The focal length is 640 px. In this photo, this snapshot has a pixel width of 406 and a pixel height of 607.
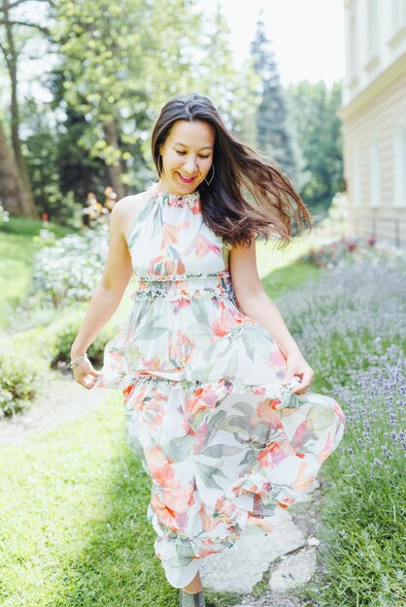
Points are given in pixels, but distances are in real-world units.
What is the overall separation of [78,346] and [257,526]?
92 cm

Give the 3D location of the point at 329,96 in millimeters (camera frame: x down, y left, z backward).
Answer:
(-15884, -9709, -49250)

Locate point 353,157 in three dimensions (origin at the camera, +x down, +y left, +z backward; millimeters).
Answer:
(-4284, -4398, -18844)

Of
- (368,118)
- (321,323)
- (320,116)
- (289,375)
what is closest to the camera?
(289,375)

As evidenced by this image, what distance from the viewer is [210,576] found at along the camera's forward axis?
266 centimetres

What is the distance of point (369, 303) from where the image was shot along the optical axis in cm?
561

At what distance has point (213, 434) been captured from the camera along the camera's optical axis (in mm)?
2148

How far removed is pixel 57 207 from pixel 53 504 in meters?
25.1

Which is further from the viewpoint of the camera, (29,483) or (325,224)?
(325,224)

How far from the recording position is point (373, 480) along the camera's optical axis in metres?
2.43

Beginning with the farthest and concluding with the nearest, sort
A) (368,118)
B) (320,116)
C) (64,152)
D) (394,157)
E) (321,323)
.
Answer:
(320,116) > (64,152) > (368,118) > (394,157) > (321,323)

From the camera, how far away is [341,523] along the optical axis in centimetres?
257

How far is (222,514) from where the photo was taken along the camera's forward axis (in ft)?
6.98

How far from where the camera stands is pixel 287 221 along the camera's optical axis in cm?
248

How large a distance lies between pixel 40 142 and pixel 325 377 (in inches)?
954

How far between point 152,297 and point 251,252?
1.30 feet

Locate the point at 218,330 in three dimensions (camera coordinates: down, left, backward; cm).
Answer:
(9, -5, -223)

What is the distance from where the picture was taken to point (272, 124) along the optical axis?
37844 millimetres

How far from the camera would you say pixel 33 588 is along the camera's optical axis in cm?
255

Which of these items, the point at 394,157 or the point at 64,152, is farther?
the point at 64,152

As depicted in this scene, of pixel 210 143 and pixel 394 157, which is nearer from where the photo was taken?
pixel 210 143

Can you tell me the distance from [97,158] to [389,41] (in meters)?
13.4

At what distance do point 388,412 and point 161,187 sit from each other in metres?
1.34
